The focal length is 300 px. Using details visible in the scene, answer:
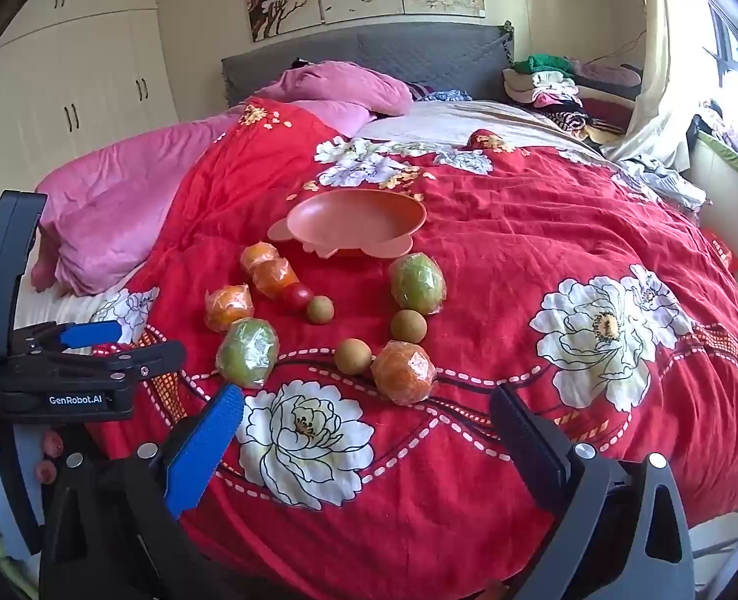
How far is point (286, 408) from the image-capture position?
18.3 cm

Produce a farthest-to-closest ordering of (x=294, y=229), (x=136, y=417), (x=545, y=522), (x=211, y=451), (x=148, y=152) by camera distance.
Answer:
(x=148, y=152) > (x=294, y=229) > (x=136, y=417) > (x=545, y=522) > (x=211, y=451)

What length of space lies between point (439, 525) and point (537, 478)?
0.100 metres

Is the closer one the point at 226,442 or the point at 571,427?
the point at 226,442

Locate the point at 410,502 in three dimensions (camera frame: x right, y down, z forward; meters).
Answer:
(0.023, 0.113, 0.141)

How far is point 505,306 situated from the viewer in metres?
0.216

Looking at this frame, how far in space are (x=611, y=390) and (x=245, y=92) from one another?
2539mm

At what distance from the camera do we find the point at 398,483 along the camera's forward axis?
147 millimetres

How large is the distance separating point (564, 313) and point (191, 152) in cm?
58.7

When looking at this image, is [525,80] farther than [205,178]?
Yes

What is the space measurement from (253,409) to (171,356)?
68mm

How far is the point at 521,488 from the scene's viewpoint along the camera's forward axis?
0.442 feet

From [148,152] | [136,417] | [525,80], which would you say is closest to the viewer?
[136,417]

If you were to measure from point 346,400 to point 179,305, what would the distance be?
19.8cm

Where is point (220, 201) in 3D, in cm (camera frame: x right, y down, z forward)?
(-24.2, -16.1, 43.6)

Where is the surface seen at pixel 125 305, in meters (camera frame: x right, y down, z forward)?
(-0.296, 0.006, 0.281)

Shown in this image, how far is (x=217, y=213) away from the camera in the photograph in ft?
1.412

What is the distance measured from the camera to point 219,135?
0.468 m

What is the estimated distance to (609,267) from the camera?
0.218 metres

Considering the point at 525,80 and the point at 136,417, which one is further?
the point at 525,80

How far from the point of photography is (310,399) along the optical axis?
0.187 meters

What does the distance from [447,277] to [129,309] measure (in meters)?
0.356

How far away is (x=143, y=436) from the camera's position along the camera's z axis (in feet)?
0.581
